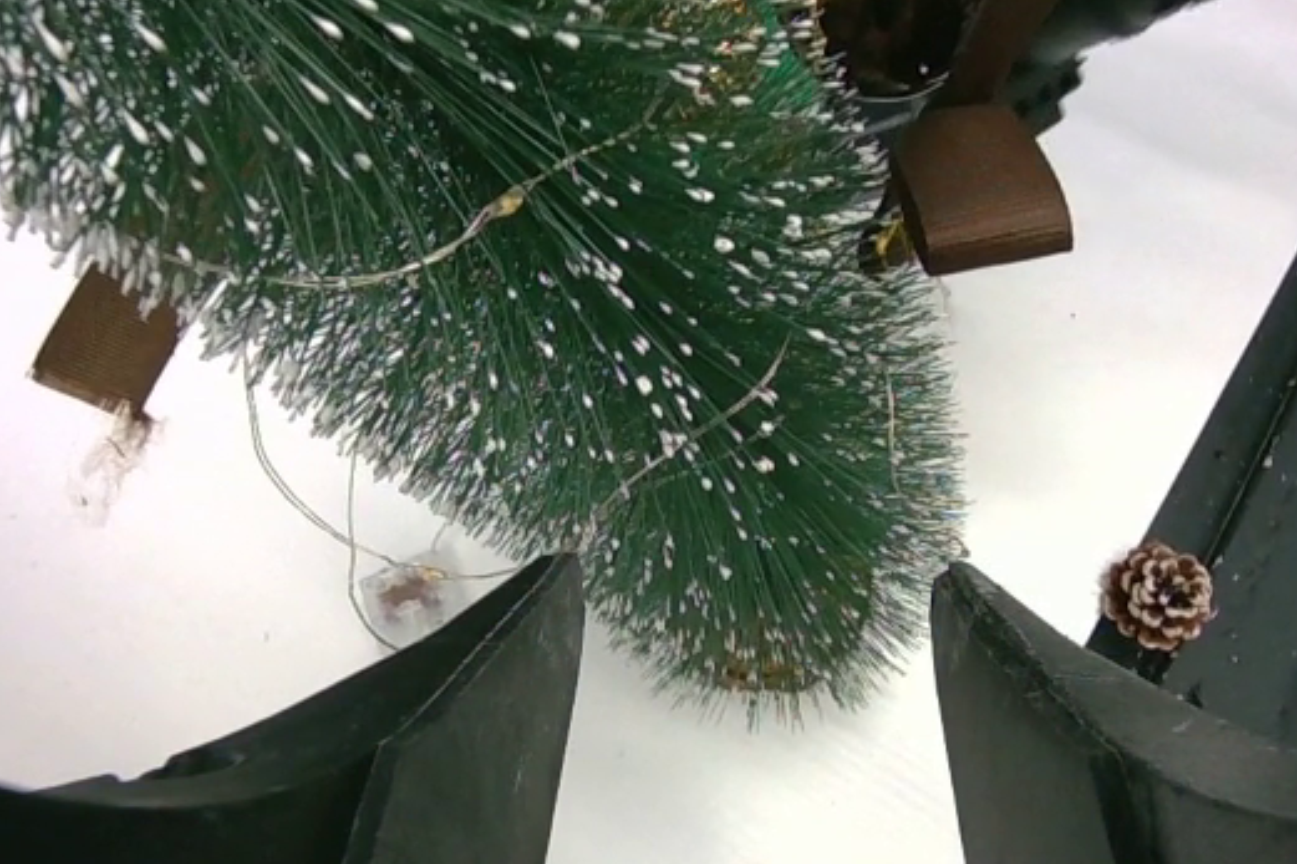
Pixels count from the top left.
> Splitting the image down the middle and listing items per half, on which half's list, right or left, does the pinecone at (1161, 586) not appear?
left
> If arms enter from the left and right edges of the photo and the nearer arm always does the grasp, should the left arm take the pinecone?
no
